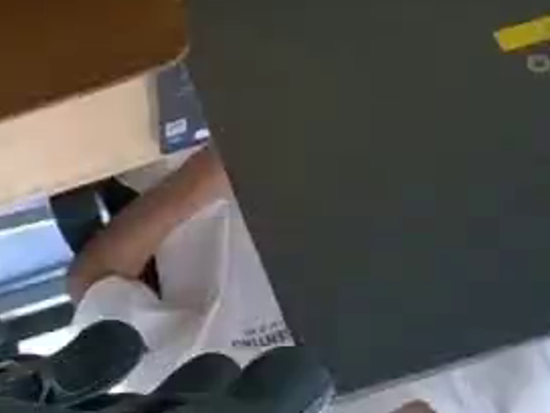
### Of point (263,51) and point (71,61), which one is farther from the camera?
point (263,51)

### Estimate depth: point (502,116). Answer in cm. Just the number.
41.5

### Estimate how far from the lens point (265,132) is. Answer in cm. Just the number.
40.8

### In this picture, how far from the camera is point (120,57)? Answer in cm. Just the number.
28.4

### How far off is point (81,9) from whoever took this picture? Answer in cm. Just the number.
29.0

